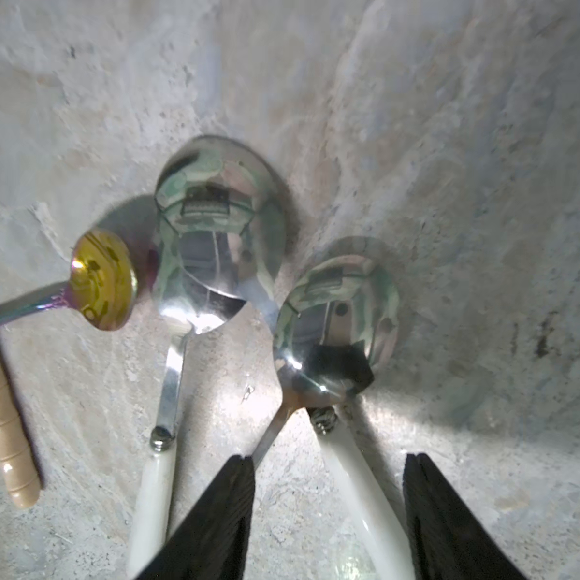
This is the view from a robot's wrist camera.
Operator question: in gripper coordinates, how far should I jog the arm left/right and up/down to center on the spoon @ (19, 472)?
14.3 cm left, then 5.3 cm down

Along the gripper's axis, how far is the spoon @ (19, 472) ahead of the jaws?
3.6 cm

